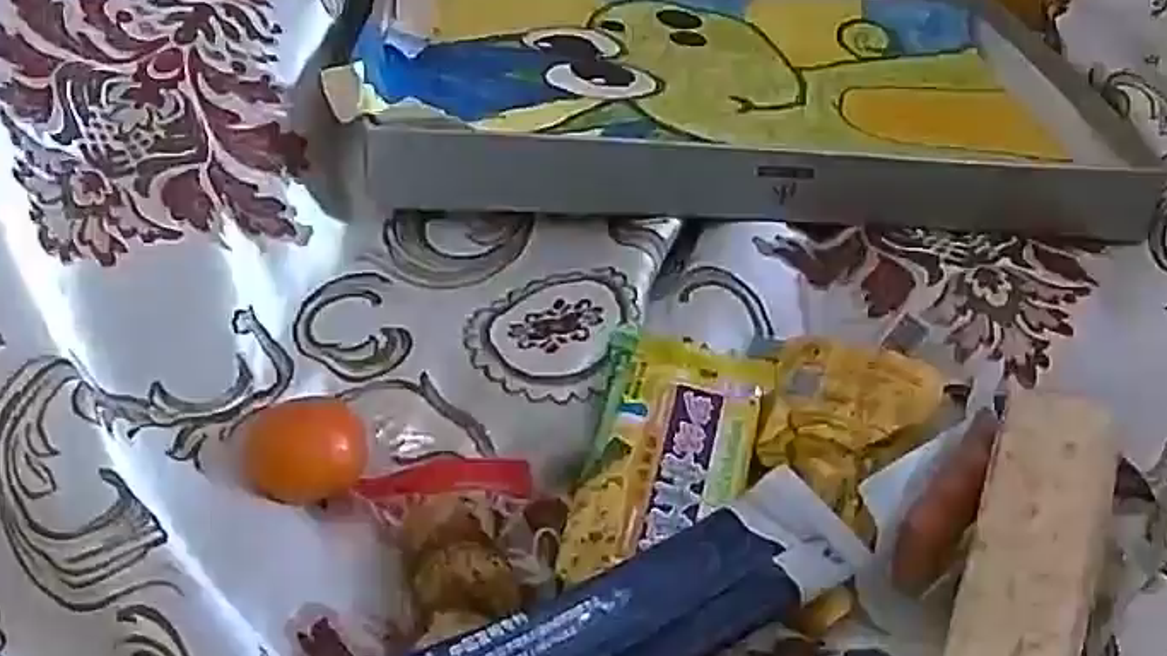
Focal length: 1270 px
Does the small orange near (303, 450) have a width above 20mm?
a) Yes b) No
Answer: a
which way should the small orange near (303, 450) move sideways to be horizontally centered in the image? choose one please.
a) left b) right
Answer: b
